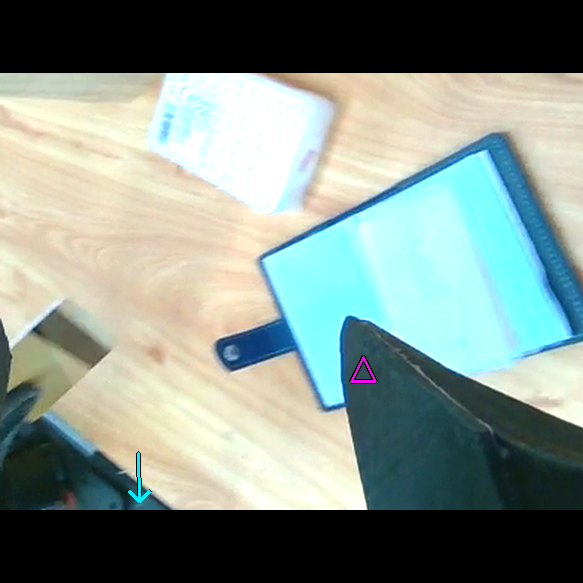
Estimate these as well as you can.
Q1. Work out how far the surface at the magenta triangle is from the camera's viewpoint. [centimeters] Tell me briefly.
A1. Looks like 13.2 centimeters.

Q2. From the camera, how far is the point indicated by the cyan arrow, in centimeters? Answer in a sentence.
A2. Its depth is about 51.2 centimeters.

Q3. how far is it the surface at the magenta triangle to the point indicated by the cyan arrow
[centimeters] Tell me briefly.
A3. Around 43.3 centimeters.

